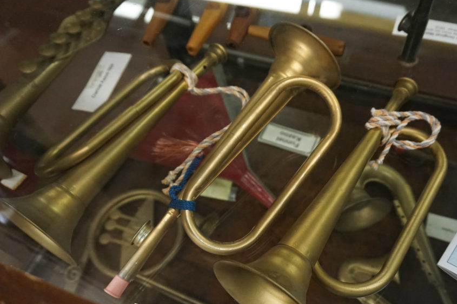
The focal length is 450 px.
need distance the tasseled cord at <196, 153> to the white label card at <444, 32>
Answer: ~30.6 centimetres
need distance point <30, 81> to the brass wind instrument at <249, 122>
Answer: ~24.9 centimetres
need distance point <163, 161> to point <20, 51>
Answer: ~20.5 centimetres
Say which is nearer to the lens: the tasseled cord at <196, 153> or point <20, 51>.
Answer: the tasseled cord at <196, 153>
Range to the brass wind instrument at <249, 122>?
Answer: ~35.5 centimetres
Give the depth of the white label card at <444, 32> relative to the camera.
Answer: ~49.2 centimetres
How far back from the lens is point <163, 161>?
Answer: ~45.8 centimetres
